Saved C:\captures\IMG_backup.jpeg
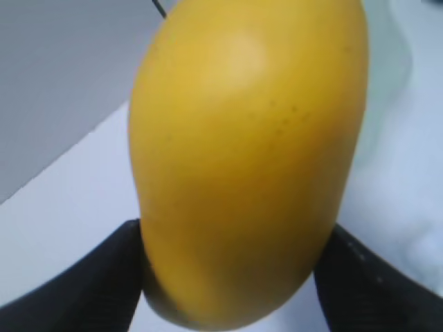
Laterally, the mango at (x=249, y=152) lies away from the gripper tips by 0.3cm right.
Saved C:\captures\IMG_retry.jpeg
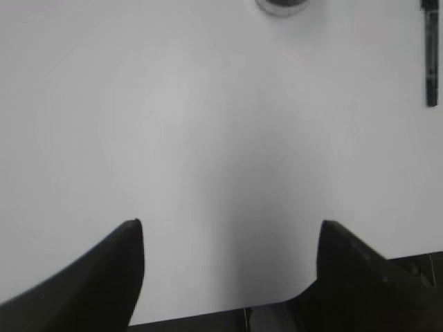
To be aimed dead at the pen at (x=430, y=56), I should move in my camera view up.
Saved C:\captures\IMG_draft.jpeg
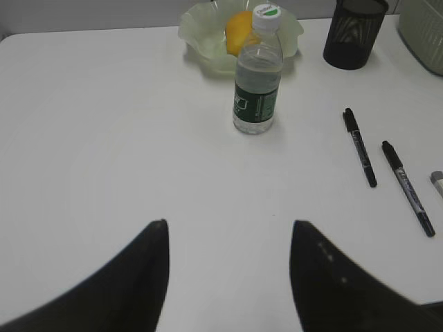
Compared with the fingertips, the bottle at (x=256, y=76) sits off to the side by 3.8cm right.
